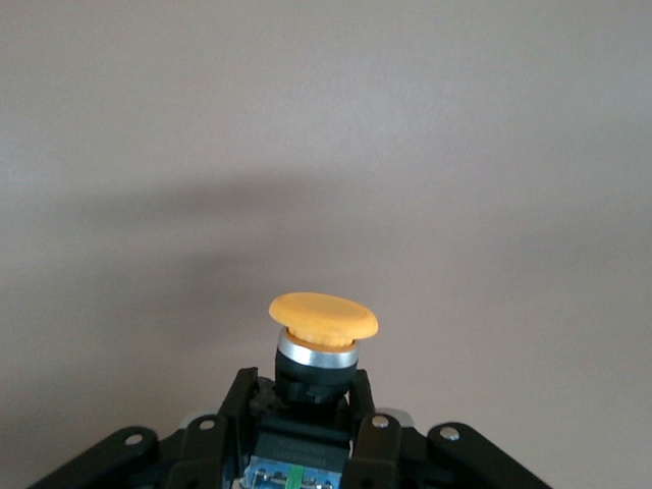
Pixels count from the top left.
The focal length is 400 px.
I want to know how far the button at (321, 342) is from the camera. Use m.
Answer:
0.129 m
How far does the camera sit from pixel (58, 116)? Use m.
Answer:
0.312 m
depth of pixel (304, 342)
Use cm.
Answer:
13.0 cm
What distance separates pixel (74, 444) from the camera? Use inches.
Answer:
14.8 in
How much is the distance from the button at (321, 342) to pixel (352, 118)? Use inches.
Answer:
9.6 in
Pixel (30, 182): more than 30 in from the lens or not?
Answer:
no
